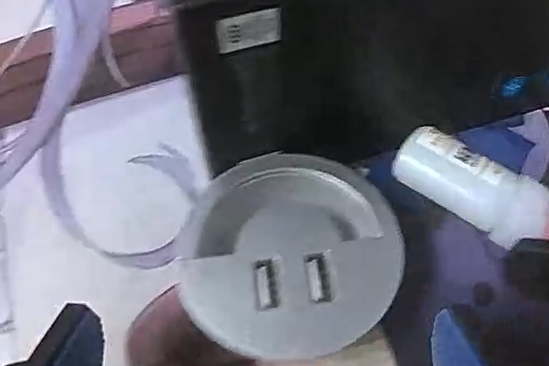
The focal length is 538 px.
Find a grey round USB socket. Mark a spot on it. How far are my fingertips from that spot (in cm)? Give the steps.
Where the fingertips would meet: at (267, 307), depth ≈ 13.1 cm
Grey round USB socket: at (293, 257), depth ≈ 13.3 cm
Ahead = object depth - fingertip depth = 13.3 - 13.1 = 0.2 cm
Right of the fingertips ≈ 0.6 cm
Down from the fingertips ≈ -1.2 cm
Straight-line distance = √(ahead² + right² + down²) = √(0.2² + 0.6² + (-1.2)²) = 1.4 cm
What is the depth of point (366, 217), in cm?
13.9
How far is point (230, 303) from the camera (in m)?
0.126
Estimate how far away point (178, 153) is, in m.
0.173
